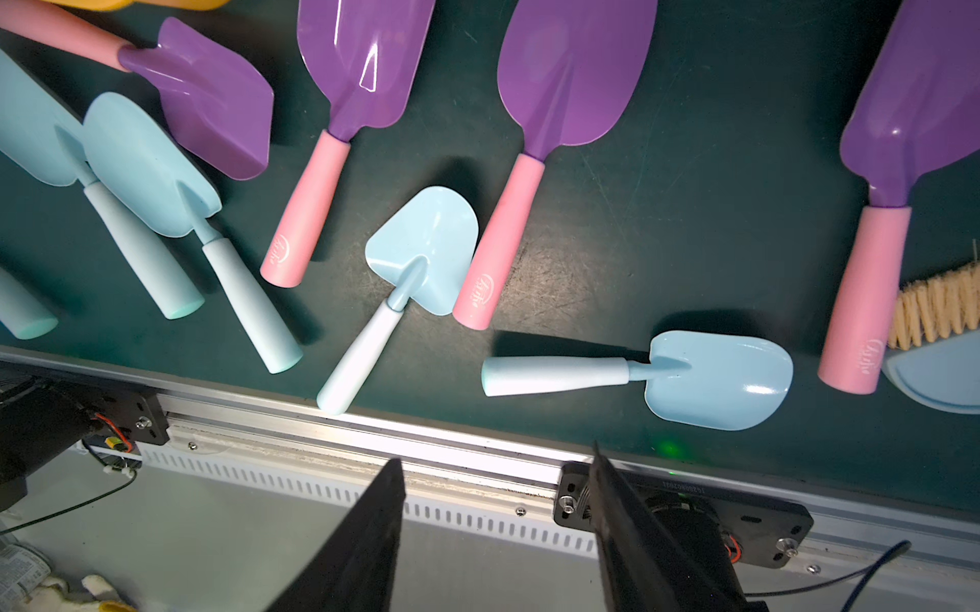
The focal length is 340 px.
Distance from the claw tips to the purple shovel at (573, 54) is estimated at 19 cm.
The approach depth from the fingertips to the pink handle at (852, 355) is about 10 cm.
Compared with the fingertips, the pink handle at (852, 355) sits off to the side by 21 cm right.
